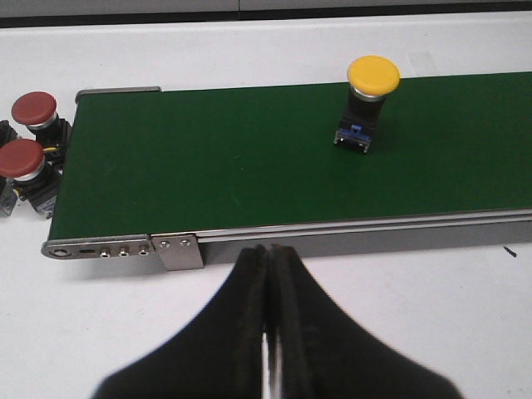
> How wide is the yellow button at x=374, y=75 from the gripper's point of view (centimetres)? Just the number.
3.7
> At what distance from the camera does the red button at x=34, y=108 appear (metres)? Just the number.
0.364
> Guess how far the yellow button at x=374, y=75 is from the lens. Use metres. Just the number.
0.296
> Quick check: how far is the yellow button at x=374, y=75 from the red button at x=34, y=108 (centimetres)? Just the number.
29.2
